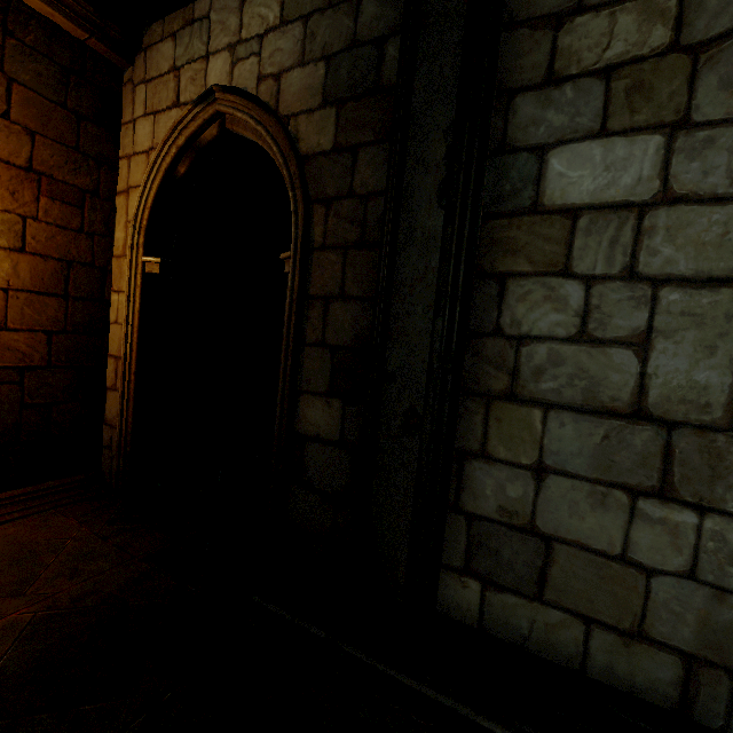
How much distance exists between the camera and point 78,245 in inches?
146

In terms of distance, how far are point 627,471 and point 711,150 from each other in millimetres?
1609

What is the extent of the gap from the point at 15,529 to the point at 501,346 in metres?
4.26

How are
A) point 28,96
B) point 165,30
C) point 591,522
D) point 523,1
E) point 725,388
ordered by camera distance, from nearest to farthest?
point 725,388 < point 591,522 < point 523,1 < point 28,96 < point 165,30

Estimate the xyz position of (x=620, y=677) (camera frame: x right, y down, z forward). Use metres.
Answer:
(1.33, 1.63, 1.92)

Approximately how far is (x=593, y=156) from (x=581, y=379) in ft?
3.94

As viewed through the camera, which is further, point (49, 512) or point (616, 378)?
point (49, 512)

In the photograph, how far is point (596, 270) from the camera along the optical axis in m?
1.97

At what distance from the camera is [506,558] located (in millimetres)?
2180

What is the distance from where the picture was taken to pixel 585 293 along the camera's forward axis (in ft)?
6.54

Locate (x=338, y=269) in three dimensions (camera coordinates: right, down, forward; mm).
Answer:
(-204, -705, 2670)

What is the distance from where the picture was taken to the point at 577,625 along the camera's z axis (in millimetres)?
2008

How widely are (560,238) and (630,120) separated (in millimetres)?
640

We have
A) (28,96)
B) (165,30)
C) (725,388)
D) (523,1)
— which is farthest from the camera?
(165,30)

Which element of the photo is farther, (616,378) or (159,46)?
(159,46)

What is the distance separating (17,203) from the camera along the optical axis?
3.26 m

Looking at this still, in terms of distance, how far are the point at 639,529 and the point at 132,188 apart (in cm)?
508

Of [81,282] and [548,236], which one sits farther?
[81,282]

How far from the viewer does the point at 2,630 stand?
2168 mm

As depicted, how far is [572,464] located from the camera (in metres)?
2.02

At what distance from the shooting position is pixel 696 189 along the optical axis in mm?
1772

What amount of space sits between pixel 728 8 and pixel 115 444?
18.4ft

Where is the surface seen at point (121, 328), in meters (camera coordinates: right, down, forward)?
(-2.62, -0.41, 3.93)
